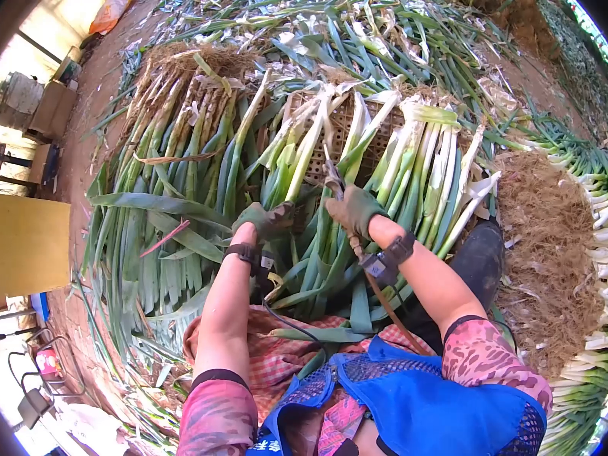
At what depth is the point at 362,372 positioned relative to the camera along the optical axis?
9.89 inches

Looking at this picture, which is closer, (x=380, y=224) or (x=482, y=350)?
(x=482, y=350)

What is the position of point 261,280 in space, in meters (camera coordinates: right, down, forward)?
(-0.083, 0.102, 0.443)

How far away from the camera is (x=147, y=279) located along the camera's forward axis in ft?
1.623

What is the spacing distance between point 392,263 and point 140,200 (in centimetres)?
55.0

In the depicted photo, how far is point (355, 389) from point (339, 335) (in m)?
0.201

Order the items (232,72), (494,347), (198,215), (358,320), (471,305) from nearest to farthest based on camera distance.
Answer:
(494,347), (471,305), (358,320), (198,215), (232,72)

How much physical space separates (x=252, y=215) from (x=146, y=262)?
31.0 centimetres

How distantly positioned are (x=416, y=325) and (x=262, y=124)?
0.622m

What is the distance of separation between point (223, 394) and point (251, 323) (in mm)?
213

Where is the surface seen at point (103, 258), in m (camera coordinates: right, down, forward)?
(-0.577, 0.082, 0.483)

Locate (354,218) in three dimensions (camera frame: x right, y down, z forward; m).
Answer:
(0.084, -0.017, 0.384)

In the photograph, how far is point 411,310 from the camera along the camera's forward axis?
0.403m

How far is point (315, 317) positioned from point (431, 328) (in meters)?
0.267

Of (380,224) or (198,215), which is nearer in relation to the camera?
(380,224)

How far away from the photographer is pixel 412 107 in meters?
0.517

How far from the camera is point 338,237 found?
0.519 meters

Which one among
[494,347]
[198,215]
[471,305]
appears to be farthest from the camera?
[198,215]

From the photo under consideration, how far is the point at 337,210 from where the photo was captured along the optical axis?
0.406 m

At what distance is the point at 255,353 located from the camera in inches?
14.41

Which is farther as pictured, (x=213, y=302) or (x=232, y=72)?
(x=232, y=72)

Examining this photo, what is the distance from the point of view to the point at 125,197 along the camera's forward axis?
443 mm

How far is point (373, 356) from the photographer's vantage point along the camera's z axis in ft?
0.989
